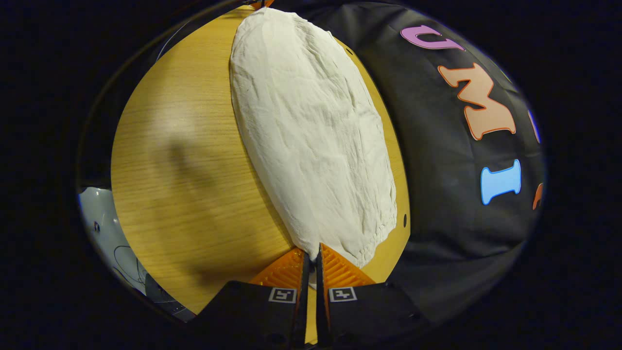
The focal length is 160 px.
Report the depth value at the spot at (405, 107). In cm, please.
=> 51.8
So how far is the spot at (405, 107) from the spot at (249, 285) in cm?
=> 75.4
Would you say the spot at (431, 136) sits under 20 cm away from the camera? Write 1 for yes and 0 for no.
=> 0
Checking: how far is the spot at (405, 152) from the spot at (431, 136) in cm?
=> 14.6
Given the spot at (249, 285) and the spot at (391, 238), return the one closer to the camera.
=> spot at (249, 285)
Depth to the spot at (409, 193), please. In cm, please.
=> 59.5
